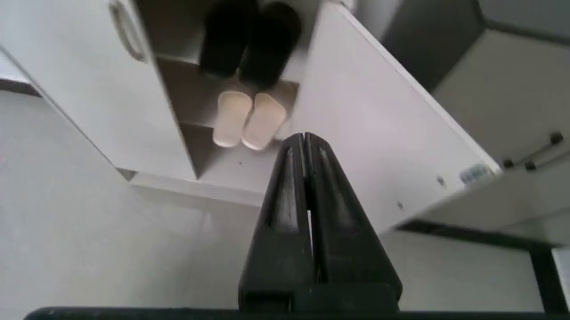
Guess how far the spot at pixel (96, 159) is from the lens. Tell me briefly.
89.7 centimeters or so.
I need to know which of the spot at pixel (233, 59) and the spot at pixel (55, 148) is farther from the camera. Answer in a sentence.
The spot at pixel (55, 148) is further away.
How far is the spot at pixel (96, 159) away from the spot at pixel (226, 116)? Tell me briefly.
Around 57.0 centimeters.
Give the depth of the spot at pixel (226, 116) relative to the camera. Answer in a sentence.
The camera is 57.9 centimeters from the spot at pixel (226, 116).
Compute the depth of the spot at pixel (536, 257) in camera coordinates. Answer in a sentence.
I'd estimate 106.2 centimeters.
